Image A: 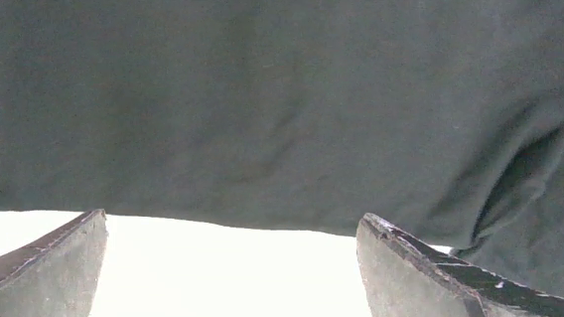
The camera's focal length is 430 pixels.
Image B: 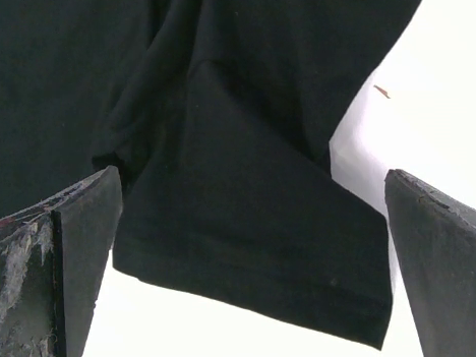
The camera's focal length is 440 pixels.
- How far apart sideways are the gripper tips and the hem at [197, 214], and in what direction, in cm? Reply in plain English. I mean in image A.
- Around 1.8 centimeters to the left.
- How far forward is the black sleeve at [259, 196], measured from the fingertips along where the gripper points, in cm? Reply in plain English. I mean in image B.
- The black sleeve at [259, 196]: 5.5 centimeters.
